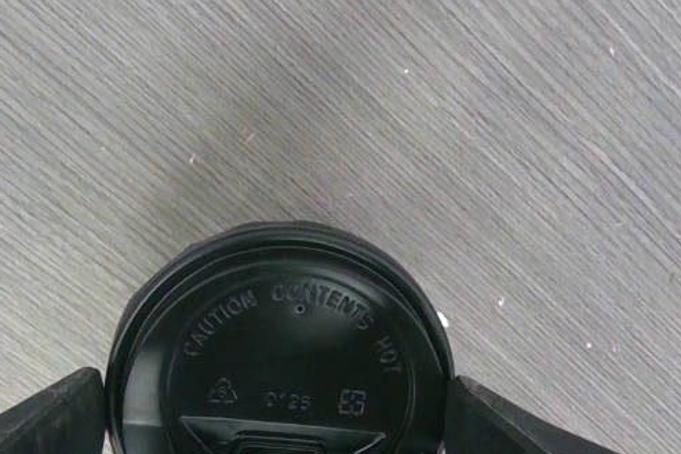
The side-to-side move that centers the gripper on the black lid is 0.2 cm to the right.
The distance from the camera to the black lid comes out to 13.9 cm.
